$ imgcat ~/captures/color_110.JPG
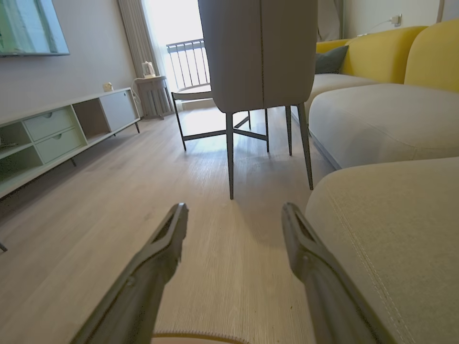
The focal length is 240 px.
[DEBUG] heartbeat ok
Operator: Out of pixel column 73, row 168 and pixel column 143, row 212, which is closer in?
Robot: pixel column 143, row 212
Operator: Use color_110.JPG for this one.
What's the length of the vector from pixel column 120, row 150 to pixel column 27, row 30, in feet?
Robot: 4.1
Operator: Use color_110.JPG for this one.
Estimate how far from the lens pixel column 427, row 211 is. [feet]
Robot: 1.1
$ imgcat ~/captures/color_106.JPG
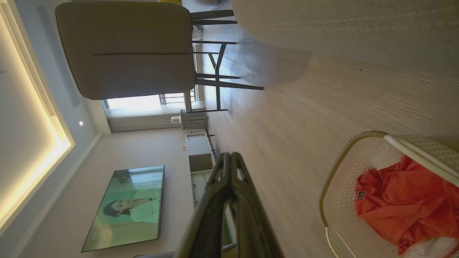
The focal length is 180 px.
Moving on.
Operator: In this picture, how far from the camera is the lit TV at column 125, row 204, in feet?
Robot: 7.6
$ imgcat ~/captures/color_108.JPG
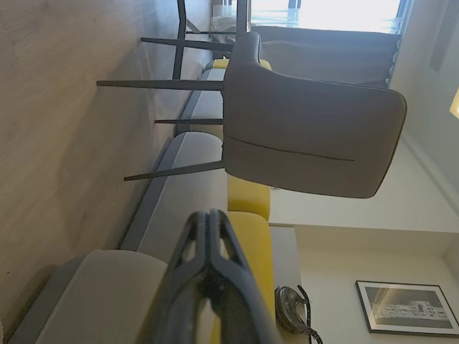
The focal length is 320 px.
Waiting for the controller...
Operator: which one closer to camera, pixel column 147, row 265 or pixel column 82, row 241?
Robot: pixel column 147, row 265
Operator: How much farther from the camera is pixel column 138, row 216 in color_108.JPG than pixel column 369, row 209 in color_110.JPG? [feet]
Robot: 2.9
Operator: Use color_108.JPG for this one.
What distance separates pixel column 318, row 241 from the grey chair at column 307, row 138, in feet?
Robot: 6.7
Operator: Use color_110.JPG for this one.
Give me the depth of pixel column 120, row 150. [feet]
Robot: 7.9
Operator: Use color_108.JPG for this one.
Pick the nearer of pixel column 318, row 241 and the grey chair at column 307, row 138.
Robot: grey chair at column 307, row 138
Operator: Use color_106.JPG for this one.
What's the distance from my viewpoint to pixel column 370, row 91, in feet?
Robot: 1.5
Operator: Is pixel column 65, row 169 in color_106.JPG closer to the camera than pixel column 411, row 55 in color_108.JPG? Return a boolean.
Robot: true
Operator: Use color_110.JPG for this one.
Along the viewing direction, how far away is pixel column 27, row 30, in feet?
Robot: 6.4
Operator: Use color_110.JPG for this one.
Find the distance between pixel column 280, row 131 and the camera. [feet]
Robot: 6.6
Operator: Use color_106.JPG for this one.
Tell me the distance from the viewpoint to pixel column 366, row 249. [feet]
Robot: 1.3
